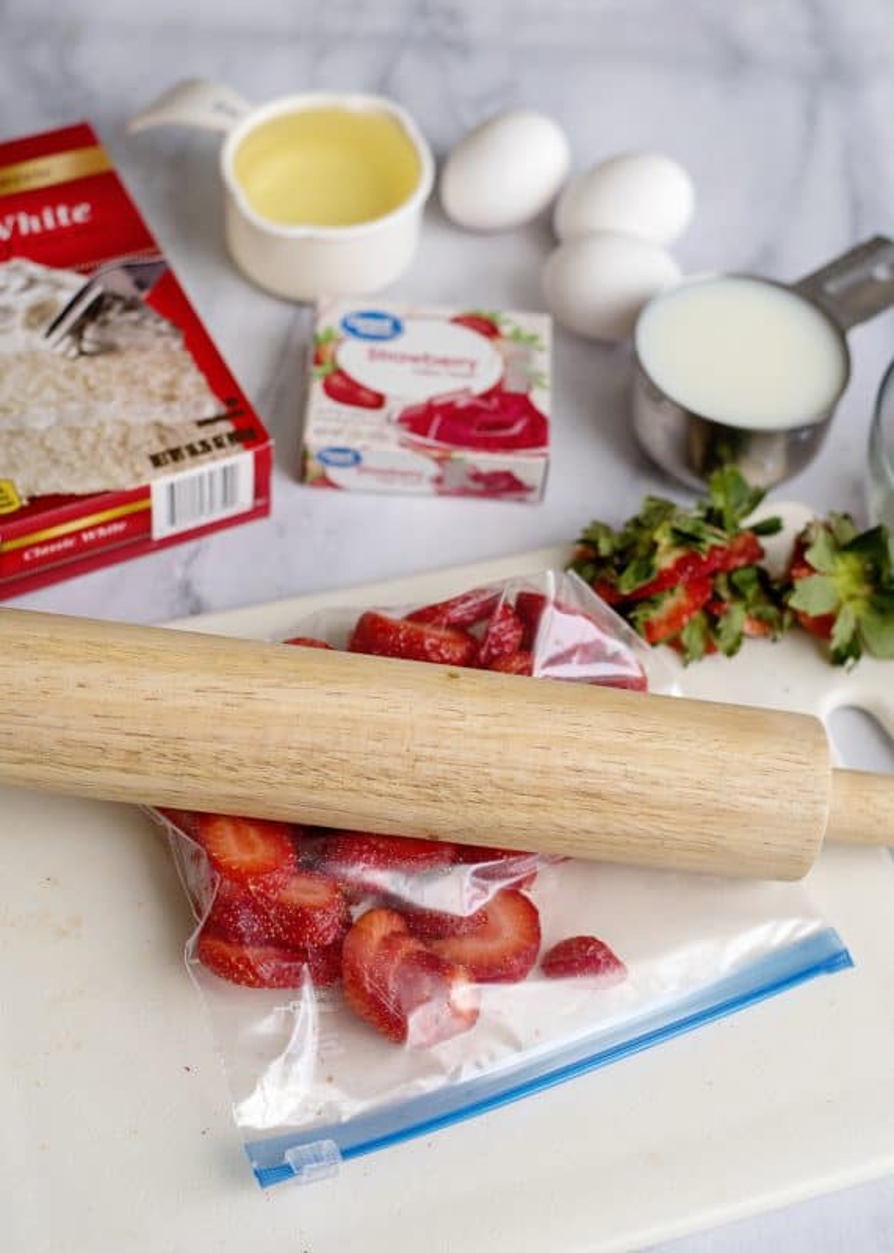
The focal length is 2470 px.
Prompt: Does the gelatin box with strawberry image at pixel (428, 400) surpass 0.2 m in width?
Response: no

Prompt: Verify: width of the white egg at pixel (605, 282) > 0.03 m?
Response: yes

Prompt: How much is the width of the plastic zip-top bag at pixel (459, 924)? Round it. Answer in a sentence.
Response: The real width of the plastic zip-top bag at pixel (459, 924) is roughly 0.18 m.

Prompt: What's the real length of the sliced strawberry at pixel (379, 859), longest dimension? Round it. Answer in a sentence.
Response: Judging from the image, the sliced strawberry at pixel (379, 859) is about 0.04 m long.

Prompt: Distance, the blue zipper seal on bag at pixel (542, 1070) to the plastic zip-top bag at pixel (459, 924)? Round it. Answer in a sentence.
Response: The Euclidean distance from the blue zipper seal on bag at pixel (542, 1070) to the plastic zip-top bag at pixel (459, 924) measures 0.05 m.

Prompt: Guess the length of the blue zipper seal on bag at pixel (542, 1070). Round it. Answer in a sentence.
Response: Judging from the image, the blue zipper seal on bag at pixel (542, 1070) is about 0.18 m long.

